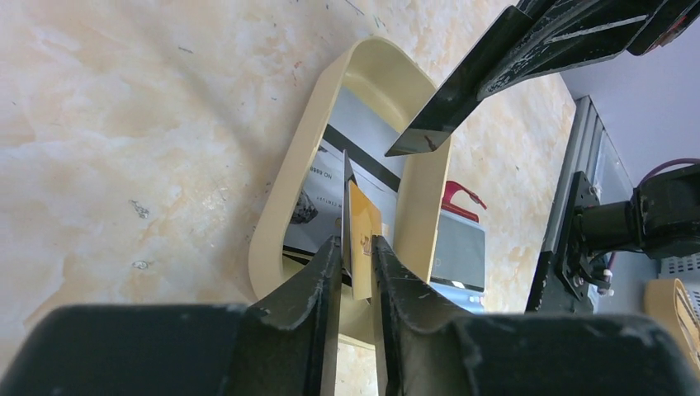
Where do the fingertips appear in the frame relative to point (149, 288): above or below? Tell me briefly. In the frame, the fingertips are above point (149, 288).
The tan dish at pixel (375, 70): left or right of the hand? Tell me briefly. Right for the tan dish at pixel (375, 70).
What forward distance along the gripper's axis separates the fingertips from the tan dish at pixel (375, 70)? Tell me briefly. Roughly 156 mm.
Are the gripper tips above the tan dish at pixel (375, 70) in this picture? No.
